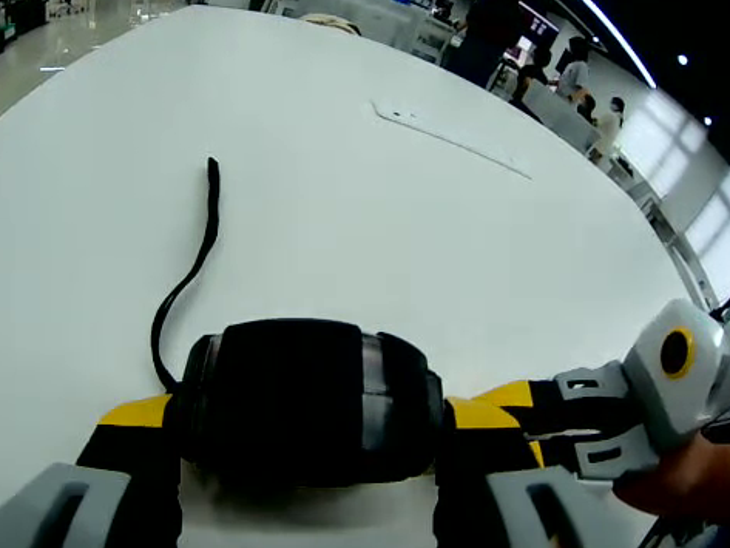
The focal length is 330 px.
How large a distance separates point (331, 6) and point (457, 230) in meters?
1.047

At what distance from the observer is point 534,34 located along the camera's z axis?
8.104 feet

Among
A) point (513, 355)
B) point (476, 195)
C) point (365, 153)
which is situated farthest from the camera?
point (476, 195)

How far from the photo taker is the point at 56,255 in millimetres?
125

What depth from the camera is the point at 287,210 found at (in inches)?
8.67

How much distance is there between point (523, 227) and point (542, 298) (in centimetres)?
11.0

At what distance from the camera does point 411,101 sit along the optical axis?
1.600 feet

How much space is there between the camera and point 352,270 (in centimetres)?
21.0

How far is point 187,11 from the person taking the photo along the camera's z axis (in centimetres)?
51.4

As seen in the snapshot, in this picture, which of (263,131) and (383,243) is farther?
(263,131)

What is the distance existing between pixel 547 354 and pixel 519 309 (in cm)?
4.7

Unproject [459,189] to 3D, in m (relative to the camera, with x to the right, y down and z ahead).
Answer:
(0.107, -0.093, 0.344)

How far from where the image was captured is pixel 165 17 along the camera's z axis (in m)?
0.446

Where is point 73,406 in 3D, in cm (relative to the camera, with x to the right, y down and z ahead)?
(-12.9, 6.4, 9.3)

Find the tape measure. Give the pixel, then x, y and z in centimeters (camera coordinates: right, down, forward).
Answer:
[307,405], at (-1.2, 2.9, 6.7)

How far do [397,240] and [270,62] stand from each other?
1.184 feet

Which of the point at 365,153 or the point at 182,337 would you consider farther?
the point at 365,153

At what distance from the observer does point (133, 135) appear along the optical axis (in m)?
0.204
